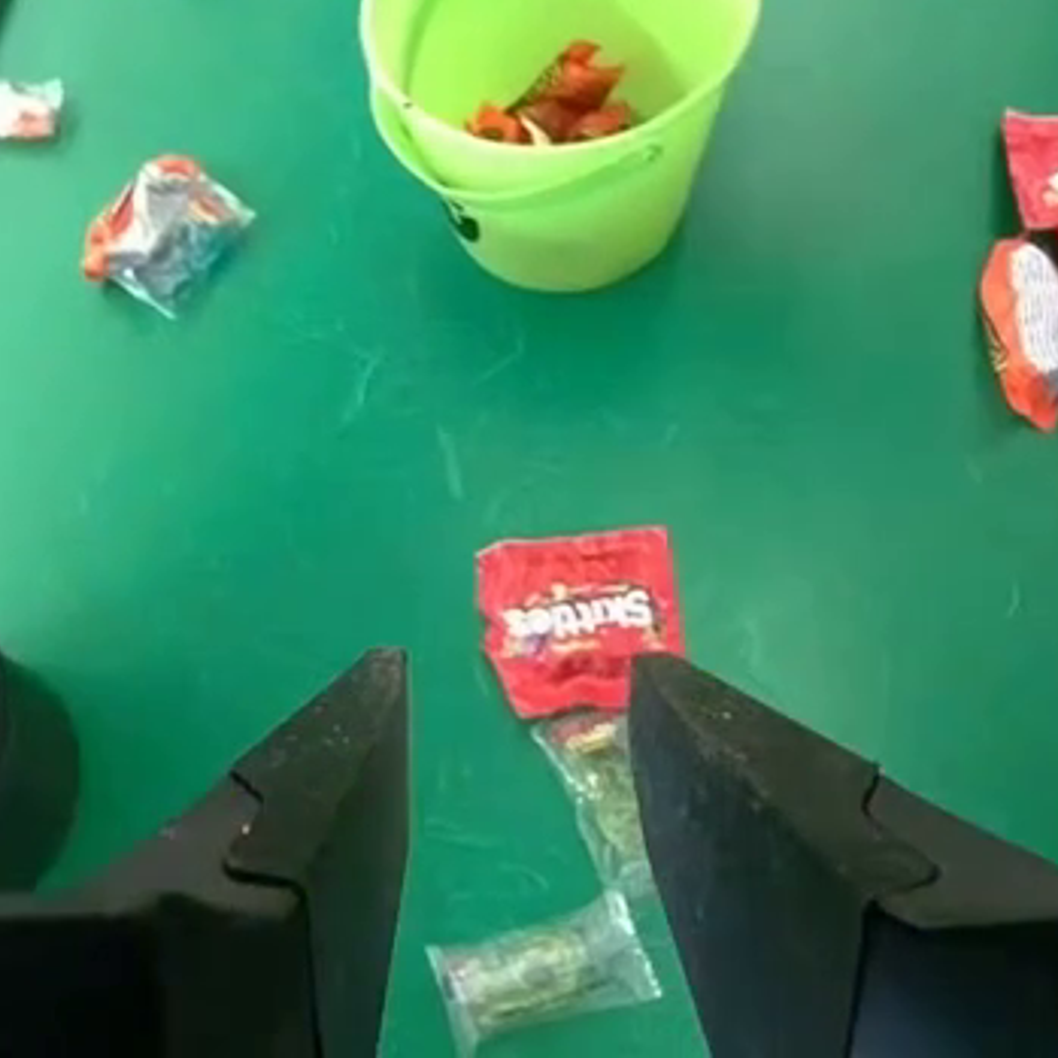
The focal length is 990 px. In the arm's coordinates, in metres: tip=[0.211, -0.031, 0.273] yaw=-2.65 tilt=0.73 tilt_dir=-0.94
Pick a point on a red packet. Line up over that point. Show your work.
Red packet: at (577, 592)
Going straight down, the gripper lands at: (555, 845)
Offset right in the image ≈ 0.013 m
Offset up in the image ≈ 0.096 m
Image right, in the arm's axes = (cos(yaw), sin(yaw)) = (cos(-2.65), sin(-2.65)) = (-0.882, -0.472)
Image up, in the arm's axes = (-sin(yaw), cos(yaw)) = (0.472, -0.882)
Move = offset right × image right + offset up × image up = 0.013 × (-0.882, -0.472) + 0.096 × (0.472, -0.882) = (0.034, -0.091) m
Target = tip + move = (0.211, -0.031) + (0.034, -0.091) = (0.245, -0.122) m
Distance to move = √(0.034² + (-0.091)²) = 0.097 m
Lined up before the move (within 0.02 m)? 0.097 ≥ 0.02, so no
